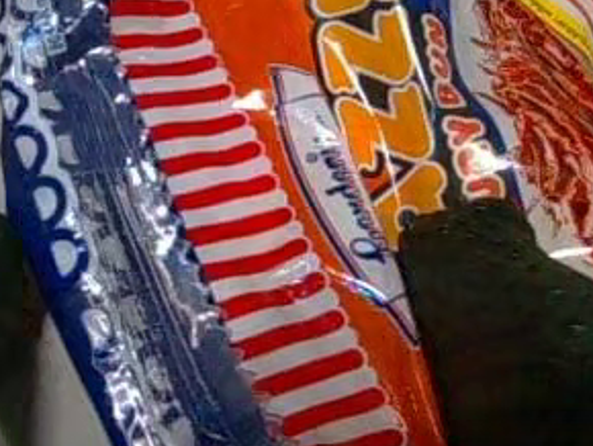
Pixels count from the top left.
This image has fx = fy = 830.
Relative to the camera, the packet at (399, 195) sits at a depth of 105 millimetres.
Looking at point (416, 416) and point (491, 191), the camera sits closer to point (416, 416).
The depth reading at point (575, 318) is 82 millimetres.
